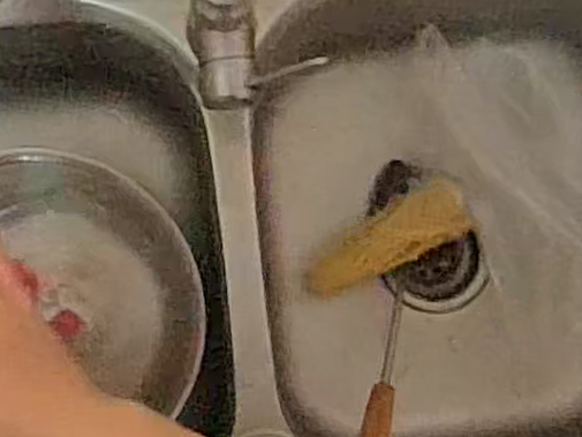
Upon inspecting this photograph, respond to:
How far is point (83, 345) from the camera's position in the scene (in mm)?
686

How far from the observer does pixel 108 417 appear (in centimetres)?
39.0

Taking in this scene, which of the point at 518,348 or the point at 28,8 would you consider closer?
the point at 28,8

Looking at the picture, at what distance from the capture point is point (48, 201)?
676 millimetres

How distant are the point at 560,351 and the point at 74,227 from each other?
0.44 m

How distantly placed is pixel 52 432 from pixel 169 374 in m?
0.31

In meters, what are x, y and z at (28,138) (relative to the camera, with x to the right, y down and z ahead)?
(-0.244, -0.073, 0.718)

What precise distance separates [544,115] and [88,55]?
16.03 inches

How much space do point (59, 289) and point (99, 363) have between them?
0.08 metres

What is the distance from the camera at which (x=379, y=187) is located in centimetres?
75.0

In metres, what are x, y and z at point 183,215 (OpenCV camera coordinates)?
(-0.101, -0.002, 0.727)

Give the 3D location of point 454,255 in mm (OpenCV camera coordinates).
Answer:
(154, 37, 762)

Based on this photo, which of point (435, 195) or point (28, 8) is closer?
point (28, 8)

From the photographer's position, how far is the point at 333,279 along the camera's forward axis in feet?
2.26

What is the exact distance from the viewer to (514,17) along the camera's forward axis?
2.393 ft

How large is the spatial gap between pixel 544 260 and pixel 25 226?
455mm

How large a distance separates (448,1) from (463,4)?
0.043 ft

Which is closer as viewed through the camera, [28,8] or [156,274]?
[28,8]

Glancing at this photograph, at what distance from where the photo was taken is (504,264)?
723mm

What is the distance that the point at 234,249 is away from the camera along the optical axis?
0.57 m

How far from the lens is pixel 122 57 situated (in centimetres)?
70.6
